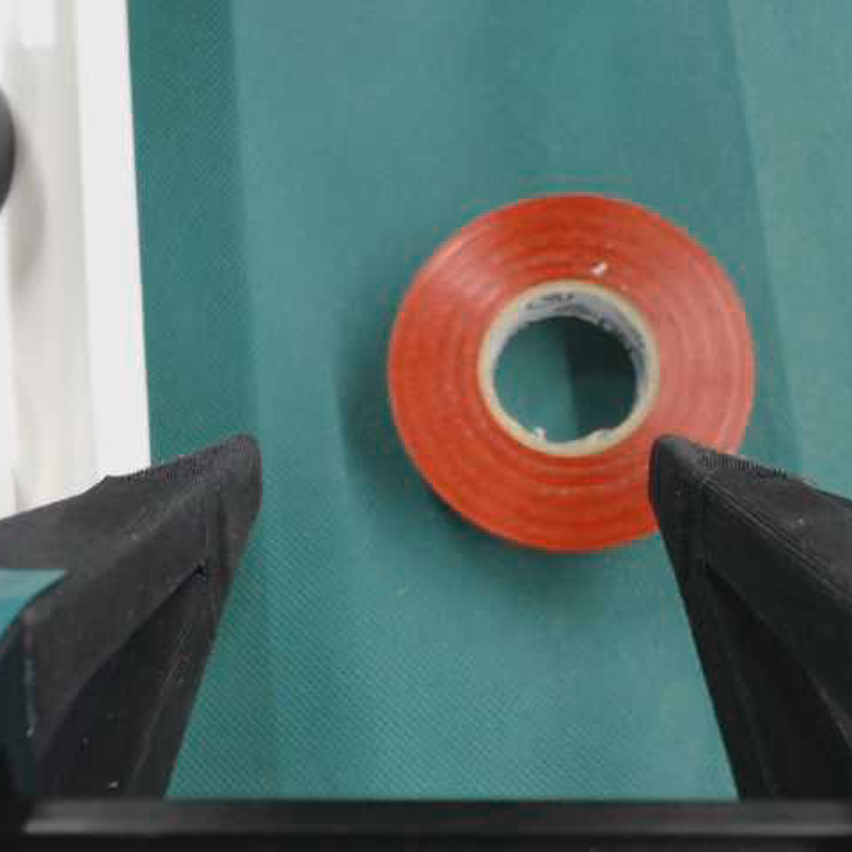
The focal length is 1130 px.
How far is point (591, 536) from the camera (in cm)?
22.2
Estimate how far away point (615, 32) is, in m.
0.261
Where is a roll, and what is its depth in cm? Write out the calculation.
Location: (597, 258)
Endpoints: (440, 495), (694, 242)
Size in pixels = sqrt((694 - 440)**2 + (495 - 242)**2) = 359 px
True size ~ 7.3 cm
Depth = focal length * true size / size in pixels = 1130 * 7.3 / 359 = 23.0 cm
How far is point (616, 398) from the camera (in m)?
0.245
